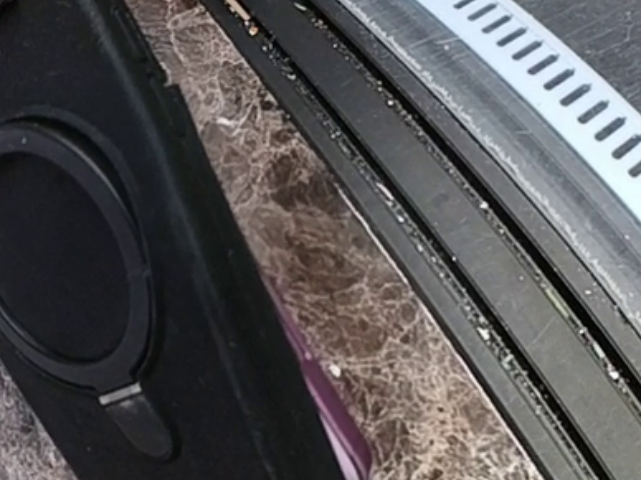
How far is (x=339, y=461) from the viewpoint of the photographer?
9.4cm

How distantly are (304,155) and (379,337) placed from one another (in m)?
0.089

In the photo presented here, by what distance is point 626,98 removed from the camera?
8.74 inches

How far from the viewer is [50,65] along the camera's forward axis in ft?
0.289

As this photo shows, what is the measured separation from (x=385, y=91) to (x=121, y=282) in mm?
192

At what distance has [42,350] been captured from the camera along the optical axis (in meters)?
0.110

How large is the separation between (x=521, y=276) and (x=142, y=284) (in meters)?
0.156

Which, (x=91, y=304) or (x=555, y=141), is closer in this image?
(x=91, y=304)

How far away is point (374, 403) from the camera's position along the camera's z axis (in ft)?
0.661

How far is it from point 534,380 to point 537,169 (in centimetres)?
8.5

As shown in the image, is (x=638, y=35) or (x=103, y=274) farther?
(x=638, y=35)

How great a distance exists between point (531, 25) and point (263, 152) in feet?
0.471

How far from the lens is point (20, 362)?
117 mm

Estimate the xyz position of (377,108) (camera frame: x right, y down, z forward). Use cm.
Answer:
(2.6, -6.0, 25.2)

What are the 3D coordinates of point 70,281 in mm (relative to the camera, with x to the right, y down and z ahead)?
(-48, 8, 101)

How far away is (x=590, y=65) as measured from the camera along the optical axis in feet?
0.762

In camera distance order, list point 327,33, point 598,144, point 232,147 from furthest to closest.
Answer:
1. point 327,33
2. point 232,147
3. point 598,144

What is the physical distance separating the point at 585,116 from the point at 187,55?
0.207 m

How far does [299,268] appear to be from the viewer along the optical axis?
23.0 cm

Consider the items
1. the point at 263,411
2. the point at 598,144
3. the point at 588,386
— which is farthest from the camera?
the point at 598,144

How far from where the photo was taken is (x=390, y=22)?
0.267 meters

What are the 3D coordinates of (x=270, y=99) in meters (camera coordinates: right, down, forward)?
(-0.024, -0.068, 0.268)

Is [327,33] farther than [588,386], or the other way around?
[327,33]
